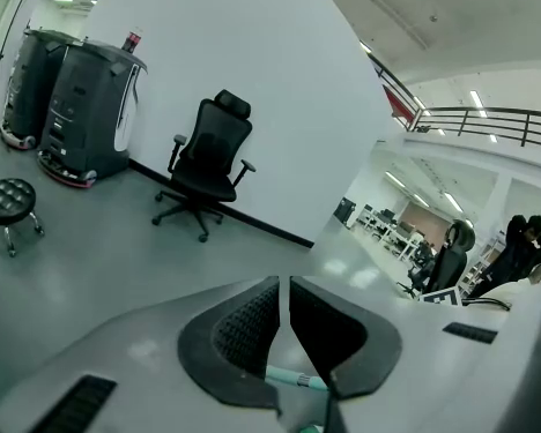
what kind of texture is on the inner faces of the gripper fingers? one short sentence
The inner faces have a dark, fine grid-like texture.
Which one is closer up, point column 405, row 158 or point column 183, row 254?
point column 183, row 254
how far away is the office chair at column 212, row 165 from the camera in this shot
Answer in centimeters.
153 centimetres
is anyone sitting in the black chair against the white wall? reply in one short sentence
No, that chair is empty.
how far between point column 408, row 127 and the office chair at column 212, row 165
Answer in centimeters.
439 centimetres
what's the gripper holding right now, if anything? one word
Nothing
